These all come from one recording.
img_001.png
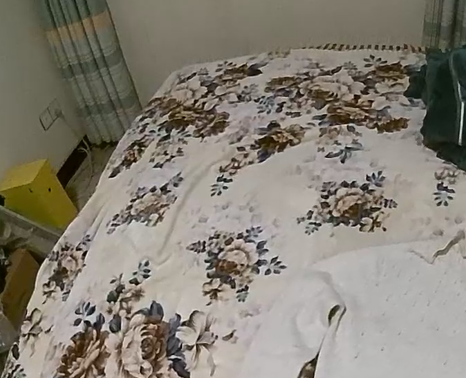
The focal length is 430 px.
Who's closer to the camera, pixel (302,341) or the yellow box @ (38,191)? pixel (302,341)
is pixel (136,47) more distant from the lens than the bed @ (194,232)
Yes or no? yes
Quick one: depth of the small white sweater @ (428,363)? approximately 54.5 centimetres
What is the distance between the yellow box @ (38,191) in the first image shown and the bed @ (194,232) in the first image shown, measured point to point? approximately 97.2 centimetres
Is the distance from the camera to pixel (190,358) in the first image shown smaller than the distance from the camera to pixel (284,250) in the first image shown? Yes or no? yes
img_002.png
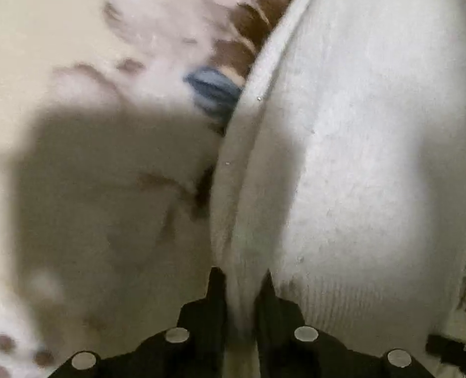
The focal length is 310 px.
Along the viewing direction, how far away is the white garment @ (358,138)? approximately 17.1 centimetres
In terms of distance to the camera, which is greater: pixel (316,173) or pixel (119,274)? pixel (316,173)
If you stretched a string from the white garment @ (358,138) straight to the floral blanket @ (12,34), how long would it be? approximately 19.4 centimetres
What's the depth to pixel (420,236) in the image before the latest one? approximately 73.6 centimetres
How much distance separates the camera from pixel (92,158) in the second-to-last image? approximately 215.6 centimetres
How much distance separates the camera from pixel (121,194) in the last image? approximately 11.7 centimetres
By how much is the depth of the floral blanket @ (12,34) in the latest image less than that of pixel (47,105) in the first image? 183.8 centimetres
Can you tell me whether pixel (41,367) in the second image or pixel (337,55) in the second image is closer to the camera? pixel (41,367) in the second image
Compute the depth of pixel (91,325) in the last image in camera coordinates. approximately 10.8 centimetres
